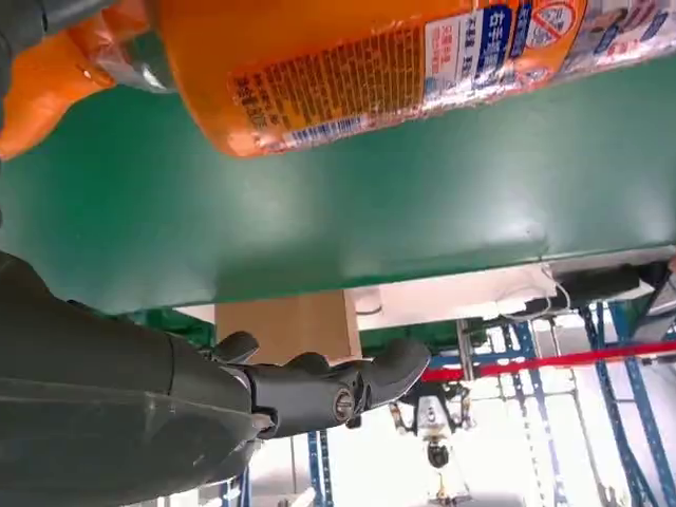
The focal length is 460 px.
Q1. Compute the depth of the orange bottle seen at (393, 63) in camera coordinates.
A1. Around 14.1 cm.

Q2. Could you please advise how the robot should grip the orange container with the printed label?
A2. Gently but firmly around its body

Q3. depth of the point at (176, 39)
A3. Around 12.8 cm.

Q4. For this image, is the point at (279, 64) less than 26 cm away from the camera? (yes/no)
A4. Yes.

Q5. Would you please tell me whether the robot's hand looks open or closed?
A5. Open, with fingers extended

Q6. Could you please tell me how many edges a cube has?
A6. Twelve edges

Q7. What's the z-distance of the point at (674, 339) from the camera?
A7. Around 209.8 cm.

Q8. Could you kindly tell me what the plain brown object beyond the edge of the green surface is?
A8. It appears to be a cardboard box.

